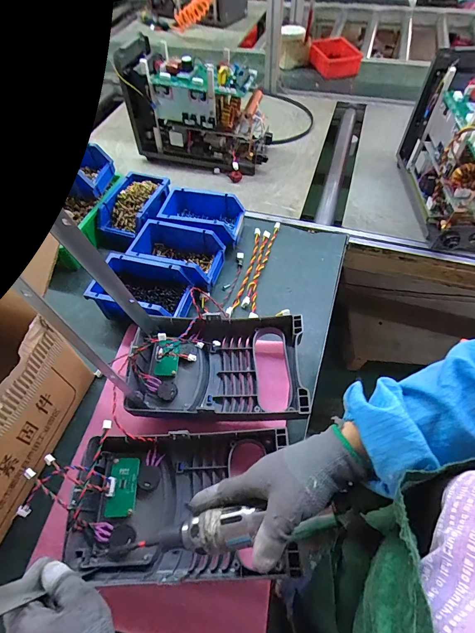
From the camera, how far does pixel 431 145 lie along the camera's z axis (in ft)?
2.392

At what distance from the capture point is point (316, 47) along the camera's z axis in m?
0.989

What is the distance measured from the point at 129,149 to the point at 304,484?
933 mm

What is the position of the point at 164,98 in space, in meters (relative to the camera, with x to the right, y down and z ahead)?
(-0.165, -0.494, 0.752)

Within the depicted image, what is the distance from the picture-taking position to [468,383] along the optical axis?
294mm

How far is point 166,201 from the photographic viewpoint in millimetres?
698

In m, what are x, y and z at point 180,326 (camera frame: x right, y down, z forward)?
(-0.092, 0.016, 0.533)

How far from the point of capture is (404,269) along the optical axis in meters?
0.751

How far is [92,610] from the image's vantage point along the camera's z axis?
275mm

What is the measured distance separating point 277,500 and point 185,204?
59.5cm

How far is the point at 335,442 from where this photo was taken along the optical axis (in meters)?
0.304

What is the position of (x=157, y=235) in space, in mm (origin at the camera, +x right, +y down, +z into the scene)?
(-156, -159, 648)

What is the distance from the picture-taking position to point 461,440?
0.925 ft

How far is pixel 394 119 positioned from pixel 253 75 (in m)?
0.492

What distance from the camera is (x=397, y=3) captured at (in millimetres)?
1075

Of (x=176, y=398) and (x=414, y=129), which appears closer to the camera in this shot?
(x=176, y=398)

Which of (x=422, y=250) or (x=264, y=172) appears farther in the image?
(x=264, y=172)

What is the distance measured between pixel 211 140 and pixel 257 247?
345 mm

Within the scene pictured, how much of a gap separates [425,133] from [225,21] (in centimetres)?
110.6

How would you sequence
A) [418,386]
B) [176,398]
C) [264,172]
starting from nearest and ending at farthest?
[418,386], [176,398], [264,172]

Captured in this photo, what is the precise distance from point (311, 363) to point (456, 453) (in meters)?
0.277

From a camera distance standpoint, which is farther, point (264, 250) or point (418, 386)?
point (264, 250)

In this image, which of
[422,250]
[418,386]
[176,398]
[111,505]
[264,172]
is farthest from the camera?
[264,172]
